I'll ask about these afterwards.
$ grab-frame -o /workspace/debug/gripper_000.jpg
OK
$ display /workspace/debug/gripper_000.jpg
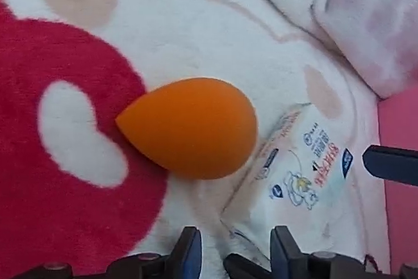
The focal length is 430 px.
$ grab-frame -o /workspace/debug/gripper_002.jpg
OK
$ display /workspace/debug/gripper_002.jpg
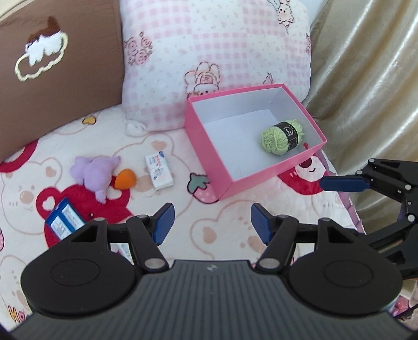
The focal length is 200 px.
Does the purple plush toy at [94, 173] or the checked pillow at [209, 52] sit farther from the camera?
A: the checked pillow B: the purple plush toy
A: the checked pillow
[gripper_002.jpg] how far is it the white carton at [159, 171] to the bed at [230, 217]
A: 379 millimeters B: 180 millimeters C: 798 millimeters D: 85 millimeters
B: 180 millimeters
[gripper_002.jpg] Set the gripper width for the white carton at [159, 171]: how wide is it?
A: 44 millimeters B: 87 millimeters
A: 44 millimeters
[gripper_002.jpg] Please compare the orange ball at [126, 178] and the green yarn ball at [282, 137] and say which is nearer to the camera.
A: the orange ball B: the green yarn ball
A: the orange ball
